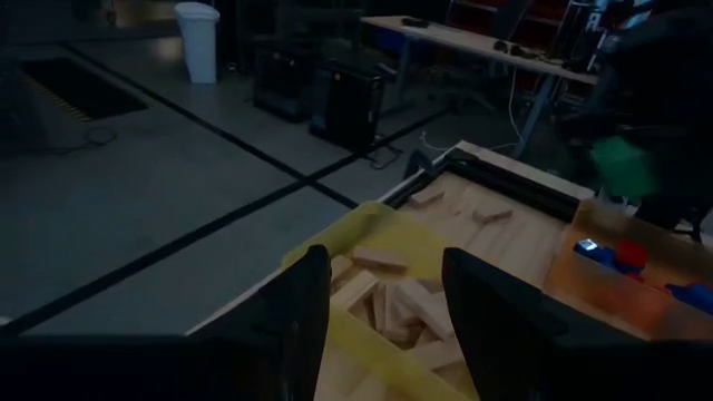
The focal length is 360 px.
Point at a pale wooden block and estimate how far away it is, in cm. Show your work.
Pixel: (384, 261)
Endpoints: (352, 254), (407, 265)
Apparent span = √((407 − 352)² + (265 − 254)²) = 56 px
Real span ≈ 7.6 cm
Depth = focal length × real span / apparent span = 360 × 7.6 / 56 = 48.9 cm
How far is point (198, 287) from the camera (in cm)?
147.1
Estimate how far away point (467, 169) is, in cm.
75.4
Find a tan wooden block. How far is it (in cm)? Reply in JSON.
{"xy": [427, 196], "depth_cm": 64.9}
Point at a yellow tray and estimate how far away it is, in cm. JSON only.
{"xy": [374, 227], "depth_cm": 52.8}
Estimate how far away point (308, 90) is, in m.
2.76
